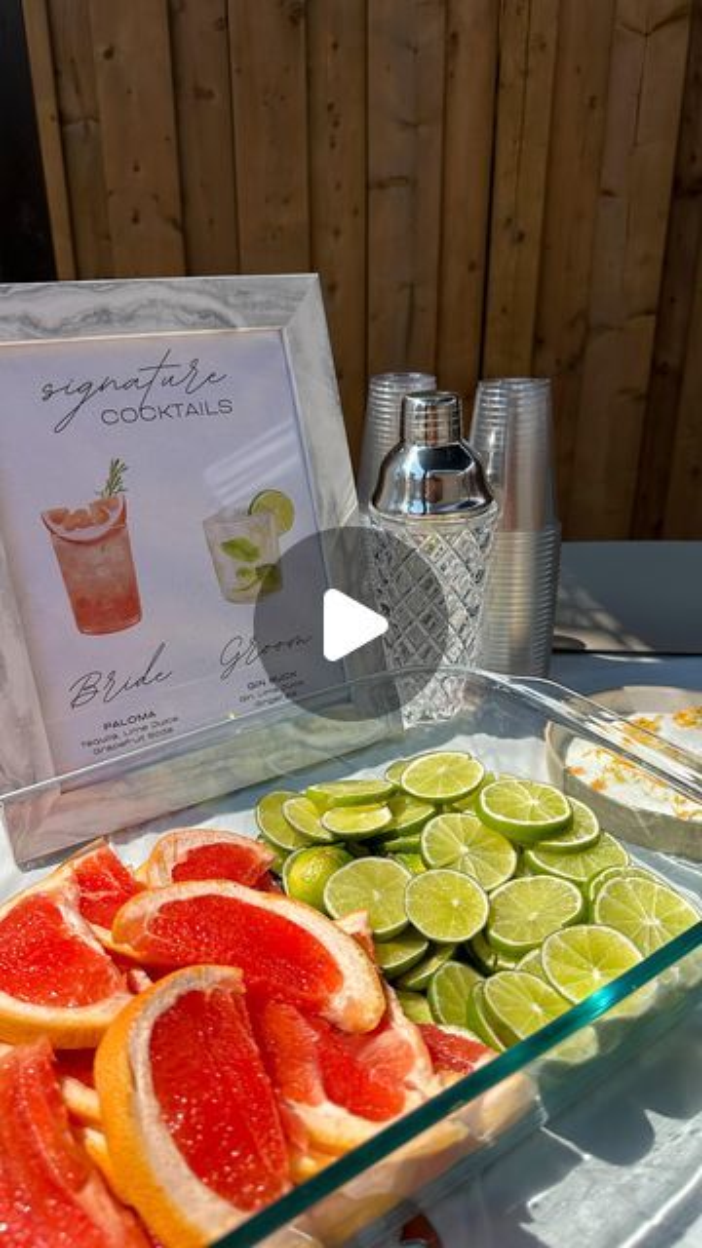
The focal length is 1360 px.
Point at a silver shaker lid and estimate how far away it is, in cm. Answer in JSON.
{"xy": [431, 463], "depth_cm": 81.1}
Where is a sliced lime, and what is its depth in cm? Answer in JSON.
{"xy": [578, 860], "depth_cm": 69.8}
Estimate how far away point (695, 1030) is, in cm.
64.3
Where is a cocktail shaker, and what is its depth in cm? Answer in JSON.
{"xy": [435, 531], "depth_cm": 84.0}
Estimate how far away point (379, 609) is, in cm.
88.9
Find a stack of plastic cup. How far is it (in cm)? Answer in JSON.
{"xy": [517, 523], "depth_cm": 86.3}
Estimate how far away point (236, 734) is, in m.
0.778
